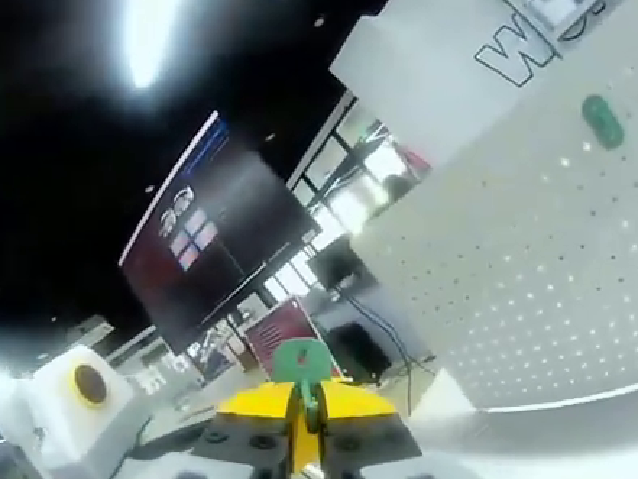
Input: Is the green plate at <300, 359> less than 4 inches from the camera?
Output: No.
Input: Is the spot at pixel <494, 421> less than 30 inches from the camera?
Output: Yes.
Input: Is the spot at pixel <470, 417> less than 7 inches from the camera?
Output: No.
Input: Is the spot at pixel <125, 115> less than 100 inches from the camera?
Output: Yes.
Input: Is the spot at pixel <115, 350> less than 230 inches from the camera?
Output: Yes.
Input: Is the spot at pixel <317, 154> less than 400 inches from the camera?
Output: Yes.
Input: Tell me the distance from the camera to the spot at pixel <384, 410>. Tell me briefly.
Output: 3.2 inches.
